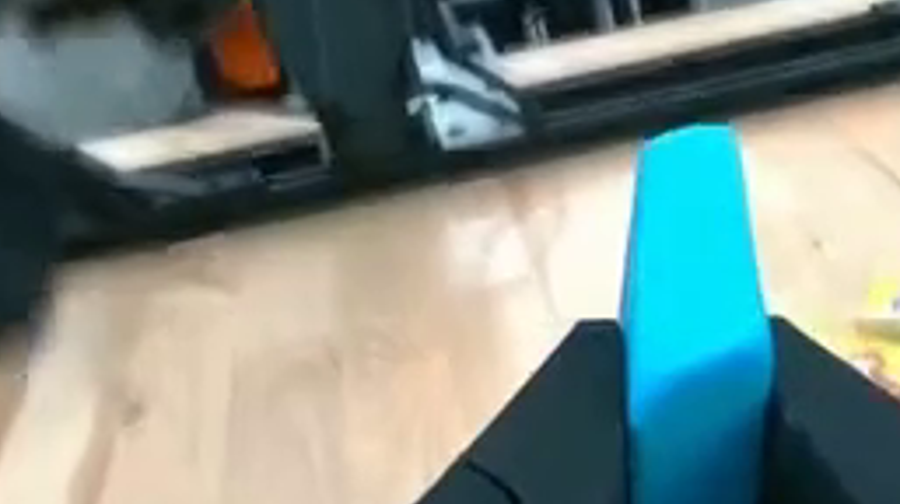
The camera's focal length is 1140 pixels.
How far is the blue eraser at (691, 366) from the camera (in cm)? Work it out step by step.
Actual size ≈ 1.1 cm
Endpoints: (626, 369), (770, 363)
Apparent size = √((770 − 626)² + (369 − 363)²) = 144 px
Depth = focal length × actual size / apparent size = 1140 × 1.1 / 144 = 8.7 cm
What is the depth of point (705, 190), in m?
0.114
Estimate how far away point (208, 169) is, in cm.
63.6
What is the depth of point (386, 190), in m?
0.628
